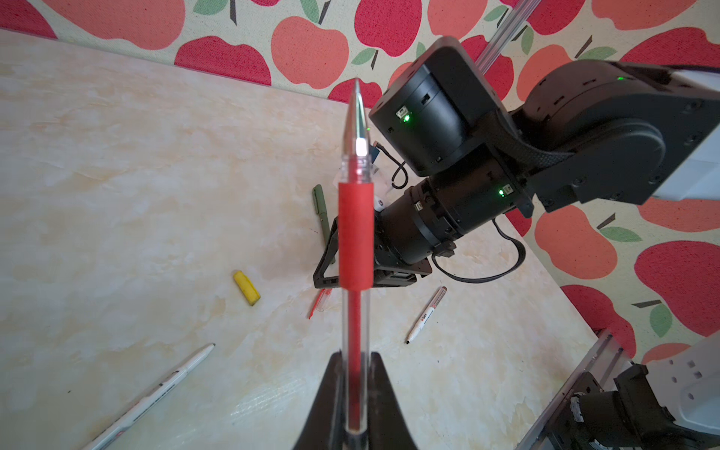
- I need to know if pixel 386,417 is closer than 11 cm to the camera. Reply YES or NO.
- YES
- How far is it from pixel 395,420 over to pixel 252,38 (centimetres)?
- About 63.6 cm.
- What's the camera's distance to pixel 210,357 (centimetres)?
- It's 24.8 cm away.
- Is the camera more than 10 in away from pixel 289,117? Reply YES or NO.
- YES
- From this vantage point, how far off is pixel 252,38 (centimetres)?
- It's roughly 51.3 cm from the lens.
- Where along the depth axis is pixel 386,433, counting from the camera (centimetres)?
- Somewhere near 6.0 cm.
